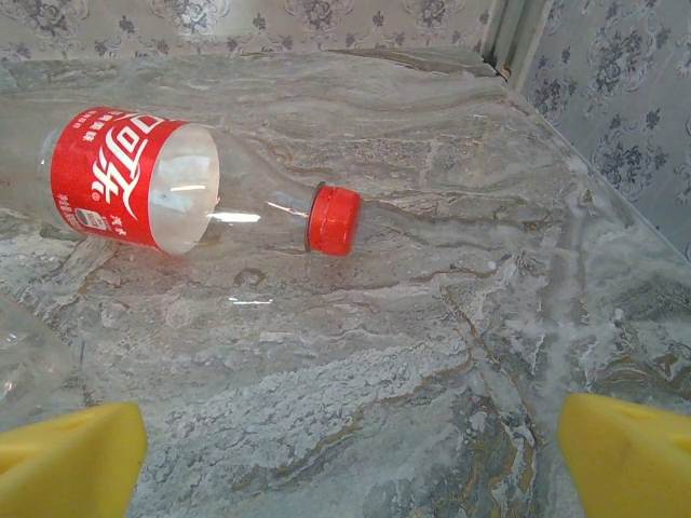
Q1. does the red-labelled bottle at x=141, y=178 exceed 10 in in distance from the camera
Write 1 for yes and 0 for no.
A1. 0

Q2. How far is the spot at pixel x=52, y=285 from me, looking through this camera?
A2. 7.7 in or so.

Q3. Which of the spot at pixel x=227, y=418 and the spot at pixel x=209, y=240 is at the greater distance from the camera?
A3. the spot at pixel x=209, y=240

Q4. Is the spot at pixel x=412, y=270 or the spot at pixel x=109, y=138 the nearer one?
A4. the spot at pixel x=109, y=138

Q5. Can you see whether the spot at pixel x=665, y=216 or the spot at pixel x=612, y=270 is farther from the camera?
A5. The spot at pixel x=665, y=216.

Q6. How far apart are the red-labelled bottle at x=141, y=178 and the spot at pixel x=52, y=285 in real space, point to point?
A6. That's roughly 3.0 in.

